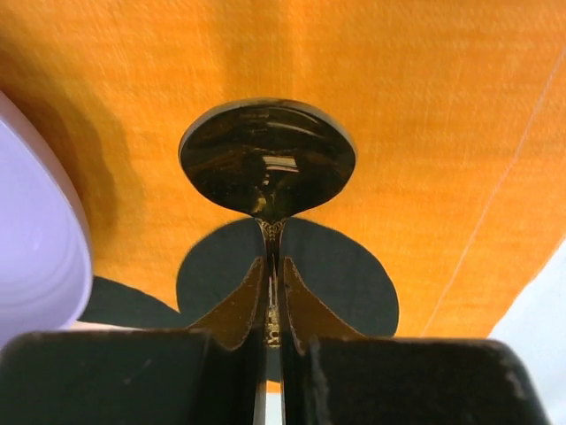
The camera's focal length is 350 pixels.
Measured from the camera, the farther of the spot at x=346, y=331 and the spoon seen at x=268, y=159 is the spoon seen at x=268, y=159.
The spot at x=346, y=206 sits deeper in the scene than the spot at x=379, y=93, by 3.3 centimeters.
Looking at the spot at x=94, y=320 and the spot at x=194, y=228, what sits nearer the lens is the spot at x=194, y=228.
